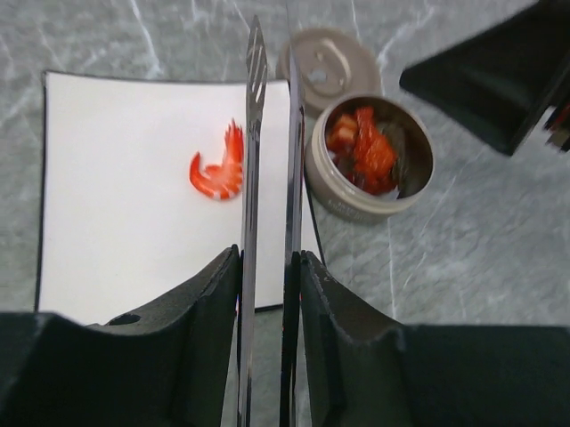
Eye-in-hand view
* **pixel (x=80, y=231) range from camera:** 0.26m.
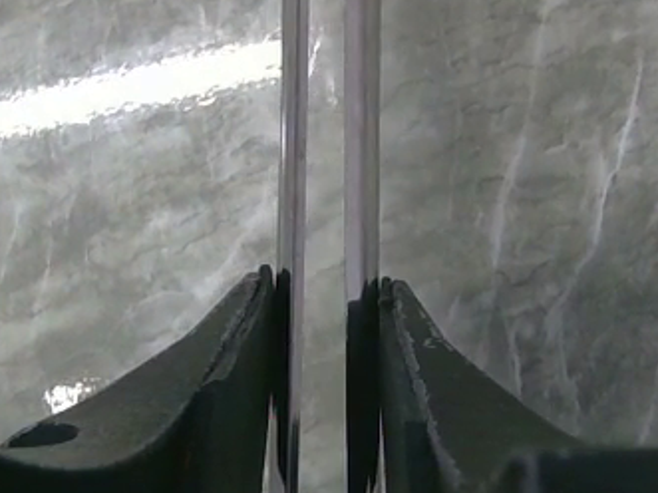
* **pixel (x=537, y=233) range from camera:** 0.23m.
